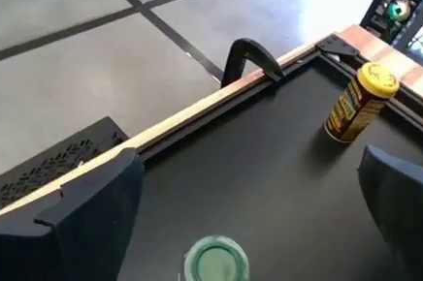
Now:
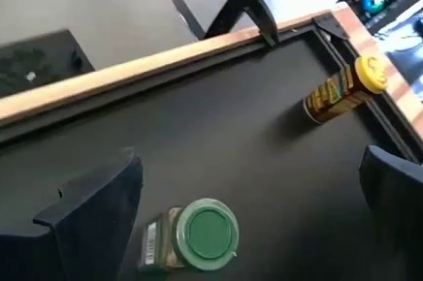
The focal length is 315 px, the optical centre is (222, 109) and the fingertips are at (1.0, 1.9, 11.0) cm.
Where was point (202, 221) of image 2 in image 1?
[208, 257]
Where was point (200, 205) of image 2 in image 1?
[206, 242]
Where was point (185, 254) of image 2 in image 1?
out of view
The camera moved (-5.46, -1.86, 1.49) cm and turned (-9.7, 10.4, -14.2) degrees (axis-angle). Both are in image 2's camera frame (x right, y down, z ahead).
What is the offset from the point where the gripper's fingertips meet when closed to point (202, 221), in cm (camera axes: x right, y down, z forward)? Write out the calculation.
Match in image 1: (208, 257)
Lens distortion: small
Without the rotation = (208, 257) rotated by (9.7, -10.4, 14.2) degrees = (124, 186)
Parallax in x = 124 − 202 = -78 px
Pixels from centre = 124 − 222 = -98 px
Depth = (focal length × move right − pixels from centre × move ahead) ÷ parallax = (315 × (-5.46) − (-98) × 1.49) ÷ (-78) = (-1719.9 − (-146.02)) ÷ (-78) = -1573.88 ÷ (-78) = 20.2 cm
Right of the camera = (x − centre x) × depth ÷ focal length = (202 − 222) × 20.2 ÷ 315 = -1.3 cm
Down from the camera = (y − centre y) × depth ÷ focal length = (221 − 109) × 20.2 ÷ 315 = 7.2 cm
Offset = (right, down, depth) − fingertips = (-1.3, 7.2, 20.2) − (1.0, 1.9, 11.0) = (-2.3, 5.3, 9.2) cm
Would the fingertips close on that exact spot? no
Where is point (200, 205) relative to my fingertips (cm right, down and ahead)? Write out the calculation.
Match in image 1: (206, 242)
Lens distortion: small
Without the rotation = (206, 242) rotated by (9.7, -10.4, 14.2) degrees = (125, 172)
Parallax in x = 125 − 200 = -75 px
Pixels from centre = 125 − 222 = -97 px
Depth = (focal length × move right − pixels from centre × move ahead) ÷ parallax = (315 × (-5.46) − (-97) × 1.49) ÷ (-75) = (-1719.9 − (-144.53)) ÷ (-75) = -1575.37 ÷ (-75) = 21.0 cm
Right of the camera = (x − centre x) × depth ÷ focal length = (200 − 222) × 21.0 ÷ 315 = -1.5 cm
Down from the camera = (y − centre y) × depth ÷ focal length = (205 − 109) × 21.0 ÷ 315 = 6.4 cm
Offset = (right, down, depth) − fingertips = (-1.5, 6.4, 21.0) − (1.0, 1.9, 11.0) = (-2.5, 4.5, 10.0) cm
Would the fingertips close on that exact spot? no
